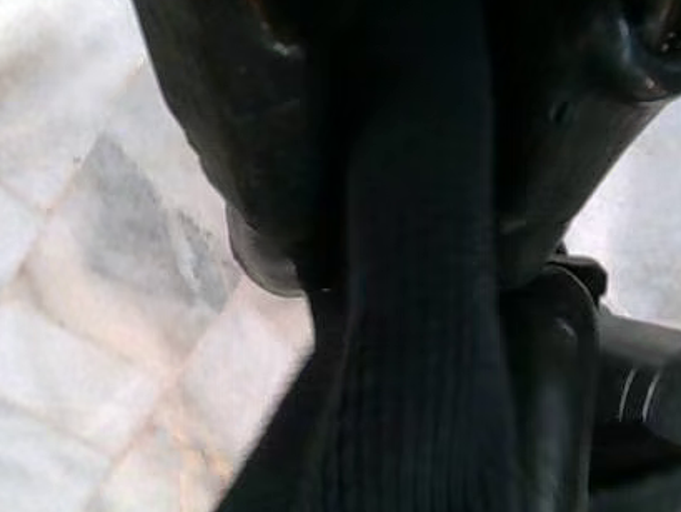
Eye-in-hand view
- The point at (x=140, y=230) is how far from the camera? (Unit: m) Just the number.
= 0.859
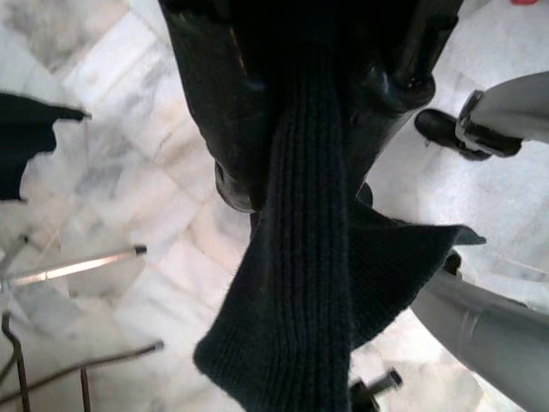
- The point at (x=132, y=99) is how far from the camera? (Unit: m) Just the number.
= 0.956
